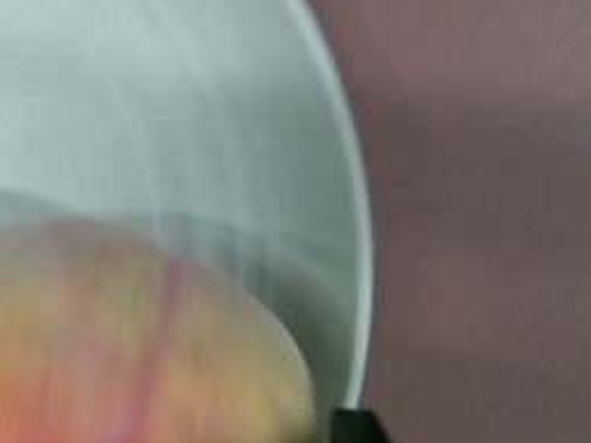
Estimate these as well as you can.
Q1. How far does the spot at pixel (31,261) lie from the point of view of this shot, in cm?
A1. I'd say 13.9 cm.

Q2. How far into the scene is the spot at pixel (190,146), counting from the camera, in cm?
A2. I'd estimate 18.3 cm.

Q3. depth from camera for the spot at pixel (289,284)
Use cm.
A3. Around 19.0 cm.

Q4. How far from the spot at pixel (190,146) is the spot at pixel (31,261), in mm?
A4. roughly 53 mm

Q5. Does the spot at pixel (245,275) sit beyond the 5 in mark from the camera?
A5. yes

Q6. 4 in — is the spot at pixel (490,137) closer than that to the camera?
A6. no

